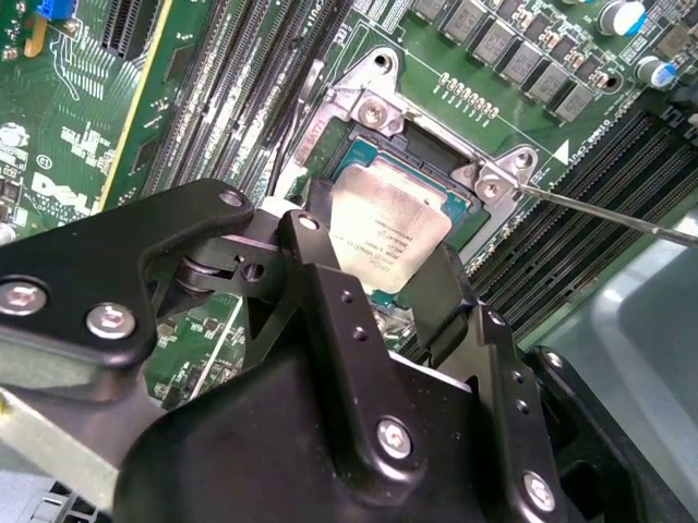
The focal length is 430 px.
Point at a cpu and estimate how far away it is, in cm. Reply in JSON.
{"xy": [387, 224], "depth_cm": 15.2}
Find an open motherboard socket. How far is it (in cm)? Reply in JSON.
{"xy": [376, 108], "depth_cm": 13.1}
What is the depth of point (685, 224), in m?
0.15
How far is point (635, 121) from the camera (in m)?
0.13
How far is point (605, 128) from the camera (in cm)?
13.6
